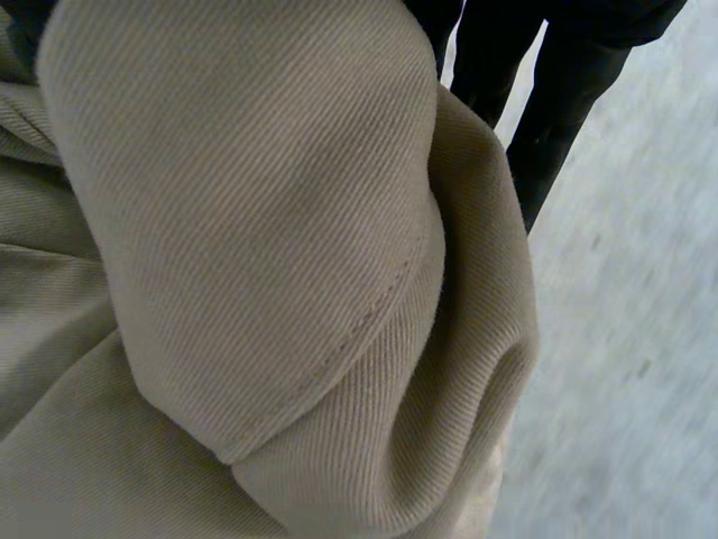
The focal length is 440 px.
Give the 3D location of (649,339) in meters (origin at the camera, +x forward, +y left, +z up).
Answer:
(0.432, -0.290, -0.073)

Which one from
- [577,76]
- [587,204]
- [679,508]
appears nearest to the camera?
[577,76]

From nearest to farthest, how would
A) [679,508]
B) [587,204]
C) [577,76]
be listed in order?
[577,76] < [679,508] < [587,204]

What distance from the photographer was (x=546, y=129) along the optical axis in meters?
0.114

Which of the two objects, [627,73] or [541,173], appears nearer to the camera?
[541,173]

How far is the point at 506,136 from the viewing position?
1.653ft

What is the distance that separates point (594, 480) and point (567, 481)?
0.024 m

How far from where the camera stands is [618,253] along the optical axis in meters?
0.457

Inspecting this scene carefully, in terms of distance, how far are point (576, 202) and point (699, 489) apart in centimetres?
29.0

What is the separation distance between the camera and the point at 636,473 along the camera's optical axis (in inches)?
15.82

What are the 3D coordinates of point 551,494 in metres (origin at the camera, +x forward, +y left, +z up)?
(0.404, -0.181, -0.211)

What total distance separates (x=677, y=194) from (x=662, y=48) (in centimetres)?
18.9

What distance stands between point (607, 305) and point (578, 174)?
14.7 cm

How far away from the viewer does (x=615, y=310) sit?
0.442 m

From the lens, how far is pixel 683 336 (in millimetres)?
429

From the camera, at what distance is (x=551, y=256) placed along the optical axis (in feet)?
1.520

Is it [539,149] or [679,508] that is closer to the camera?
[539,149]

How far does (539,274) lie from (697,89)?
0.292m

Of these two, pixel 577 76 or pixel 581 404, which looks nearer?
pixel 577 76

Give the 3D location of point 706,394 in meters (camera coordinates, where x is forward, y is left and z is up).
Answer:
(0.414, -0.332, -0.122)

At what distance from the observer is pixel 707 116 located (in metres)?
0.489

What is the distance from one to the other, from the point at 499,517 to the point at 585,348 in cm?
18.0

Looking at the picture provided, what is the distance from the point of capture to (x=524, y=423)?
16.63 inches
